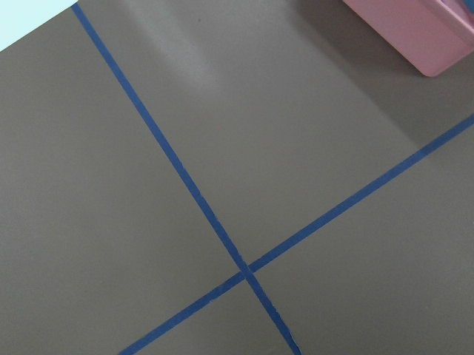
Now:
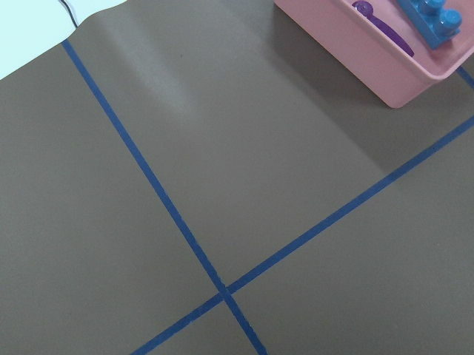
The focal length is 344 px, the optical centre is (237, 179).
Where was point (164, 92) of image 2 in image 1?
[181, 59]
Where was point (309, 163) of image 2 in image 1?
[336, 136]
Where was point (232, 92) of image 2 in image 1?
[254, 59]
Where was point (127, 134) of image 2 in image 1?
[142, 104]
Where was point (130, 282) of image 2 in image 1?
[148, 259]
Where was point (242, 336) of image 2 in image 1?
[265, 315]
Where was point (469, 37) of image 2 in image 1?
out of view
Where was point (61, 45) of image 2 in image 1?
[71, 9]
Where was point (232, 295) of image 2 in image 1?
[254, 273]
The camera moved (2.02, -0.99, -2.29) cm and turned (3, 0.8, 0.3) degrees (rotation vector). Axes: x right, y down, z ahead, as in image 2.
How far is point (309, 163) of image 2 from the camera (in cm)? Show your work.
In image 1: (336, 136)
Lens distortion: small
Without the rotation = (336, 136) rotated by (-3, -0.8, -0.3) degrees = (330, 154)
Shift in x = 330 - 309 = 21 px
Pixels from centre = 330 - 237 = 93 px
Depth = (focal length * move right - pixels from centre * move ahead) / shift = (344 * 2.02 - 93 * (-2.29)) / 21 = (694.88 - (-212.97)) / 21 = 907.85 / 21 = 43.2 cm
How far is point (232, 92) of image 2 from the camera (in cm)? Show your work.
In image 1: (254, 59)
Lens distortion: small
Without the rotation = (254, 59) rotated by (-3, -0.8, -0.3) degrees = (248, 79)
Shift in x = 248 - 232 = 16 px
Pixels from centre = 248 - 237 = 11 px
Depth = (focal length * move right - pixels from centre * move ahead) / shift = (344 * 2.02 - 11 * (-2.29)) / 16 = (694.88 - (-25.19)) / 16 = 720.07 / 16 = 45.0 cm
